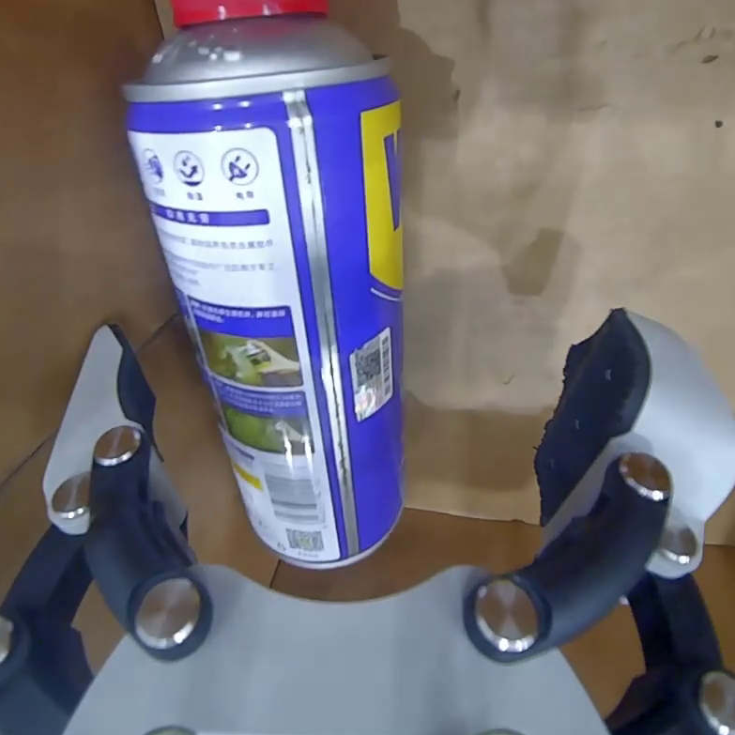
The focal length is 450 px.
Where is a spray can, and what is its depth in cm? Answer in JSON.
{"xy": [264, 125], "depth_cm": 7.7}
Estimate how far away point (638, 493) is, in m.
0.066
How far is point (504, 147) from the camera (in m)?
0.128
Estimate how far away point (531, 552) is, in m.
0.203
